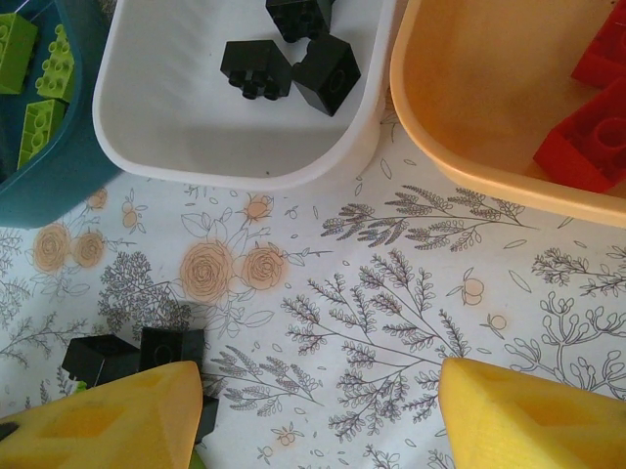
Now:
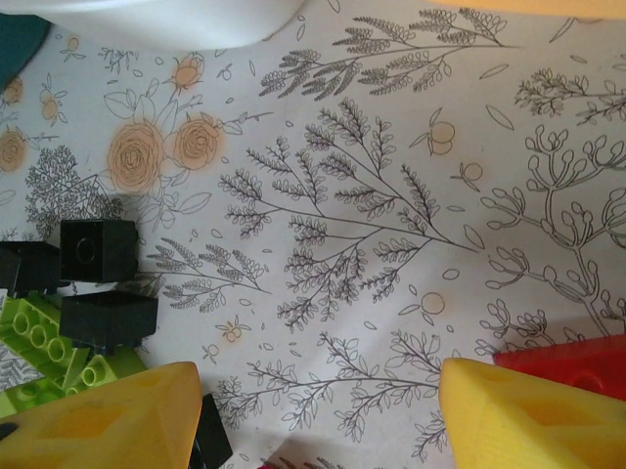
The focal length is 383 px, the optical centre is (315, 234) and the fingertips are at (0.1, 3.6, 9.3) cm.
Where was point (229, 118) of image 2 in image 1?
[293, 251]
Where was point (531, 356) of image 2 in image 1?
out of view
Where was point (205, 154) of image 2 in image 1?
[271, 278]
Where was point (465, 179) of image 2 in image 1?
[491, 327]
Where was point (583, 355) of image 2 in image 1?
out of view
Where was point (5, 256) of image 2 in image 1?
[84, 351]
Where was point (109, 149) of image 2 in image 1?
[182, 261]
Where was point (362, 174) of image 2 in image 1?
[406, 313]
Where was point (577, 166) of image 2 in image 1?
[581, 328]
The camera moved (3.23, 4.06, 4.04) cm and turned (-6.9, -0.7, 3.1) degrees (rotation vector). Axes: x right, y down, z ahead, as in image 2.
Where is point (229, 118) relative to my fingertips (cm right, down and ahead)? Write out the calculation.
Match in image 1: (293, 251)
Lens distortion: small
Without the rotation = (293, 251) rotated by (6.9, 0.7, -3.1) degrees = (297, 206)
Parallax in y = 206 − 118 = 88 px
Pixels from centre = 206 − 234 = -28 px
Depth = (focal length × move down − pixels from centre × move ahead) / parallax = (383 × 4.06 − (-28) × 4.04) / 88 = (1554.98 − (-113.12)) / 88 = 1668.1 / 88 = 19.0 cm
Right of the camera = (x − centre x) × depth / focal length = (229 − 315) × 19.0 / 383 = -4.3 cm
Down from the camera = (y − centre y) × depth / focal length = (118 − 234) × 19.0 / 383 = -5.8 cm
Offset = (right, down, depth) − fingertips = (-4.3, -5.8, 19.0) − (0.1, 3.6, 9.3) = (-4.4, -9.4, 9.7) cm
Between the fingers? no
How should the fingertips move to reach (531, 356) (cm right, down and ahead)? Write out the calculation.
Match in image 1: out of view, so can't triangulate
Depth ≈ 13.3 cm
Right of the camera = (x − centre x) × depth / focal length = (531 − 315) × 13.3 / 383 = 7.5 cm
Down from the camera = (y − centre y) × depth / focal length = (356 − 234) × 13.3 / 383 = 4.2 cm
Offset = (right, down, depth) − fingertips = (7.5, 4.2, 13.3) − (0.1, 3.6, 9.3) = (7.4, 0.6, 4.0) cm
Between the fingers? no
